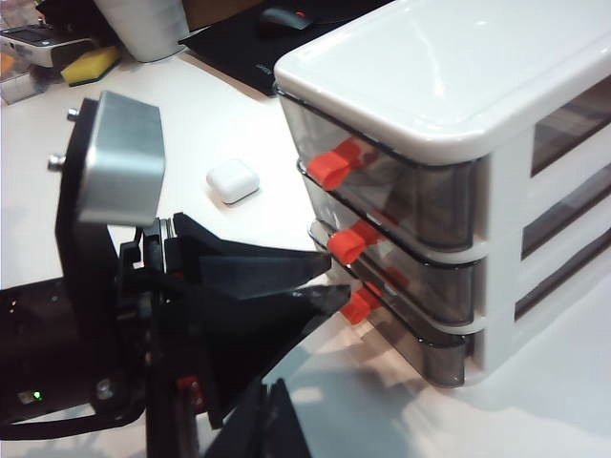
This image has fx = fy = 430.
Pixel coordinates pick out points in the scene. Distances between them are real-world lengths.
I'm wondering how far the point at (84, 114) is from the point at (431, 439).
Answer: 21.3cm
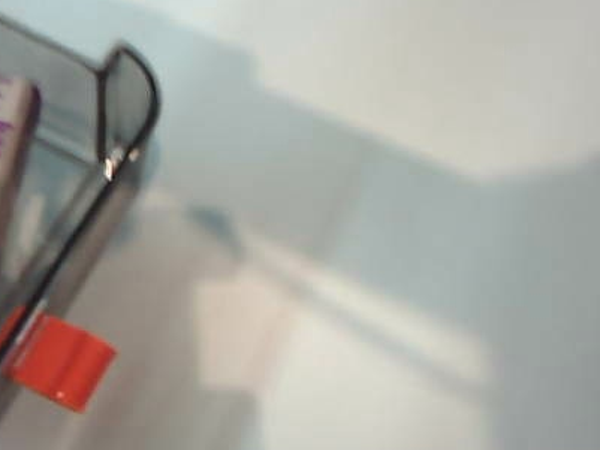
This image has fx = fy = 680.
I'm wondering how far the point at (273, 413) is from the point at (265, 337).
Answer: 2.6cm
